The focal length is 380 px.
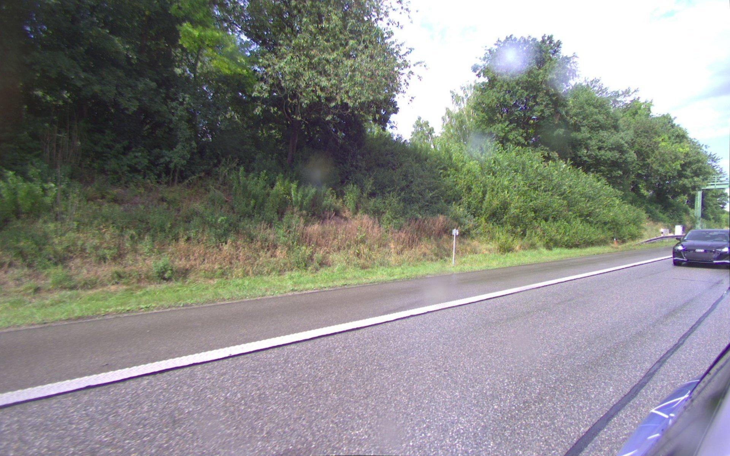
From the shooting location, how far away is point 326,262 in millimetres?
12918

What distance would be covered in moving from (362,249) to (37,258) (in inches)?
359

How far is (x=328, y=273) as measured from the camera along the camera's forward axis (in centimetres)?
1198

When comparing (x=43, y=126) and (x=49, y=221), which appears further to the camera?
(x=43, y=126)

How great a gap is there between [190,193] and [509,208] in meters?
17.4

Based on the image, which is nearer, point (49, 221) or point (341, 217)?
point (49, 221)

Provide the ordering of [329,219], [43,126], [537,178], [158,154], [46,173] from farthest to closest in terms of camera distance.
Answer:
[537,178] > [329,219] > [158,154] > [43,126] > [46,173]

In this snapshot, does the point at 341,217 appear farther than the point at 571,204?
No

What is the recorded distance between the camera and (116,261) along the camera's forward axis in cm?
932

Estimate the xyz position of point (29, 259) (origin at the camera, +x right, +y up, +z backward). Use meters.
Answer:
(-7.31, -0.76, -8.33)

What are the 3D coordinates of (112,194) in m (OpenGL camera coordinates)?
(-7.24, 0.82, -11.03)

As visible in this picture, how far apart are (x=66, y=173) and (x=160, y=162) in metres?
2.90

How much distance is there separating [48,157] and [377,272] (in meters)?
10.3

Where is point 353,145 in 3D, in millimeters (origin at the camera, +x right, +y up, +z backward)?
(-333, 3938, -19819)

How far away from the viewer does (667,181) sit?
51.4 meters

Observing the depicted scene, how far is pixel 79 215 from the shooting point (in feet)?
31.1

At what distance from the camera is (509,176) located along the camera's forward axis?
2359 centimetres

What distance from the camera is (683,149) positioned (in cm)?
4220

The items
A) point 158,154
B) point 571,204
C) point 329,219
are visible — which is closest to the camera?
point 158,154

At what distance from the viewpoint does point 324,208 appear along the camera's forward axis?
15274 mm

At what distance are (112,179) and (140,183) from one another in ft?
2.58

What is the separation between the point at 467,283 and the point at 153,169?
10.6 m

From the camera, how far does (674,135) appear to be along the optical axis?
1985 inches
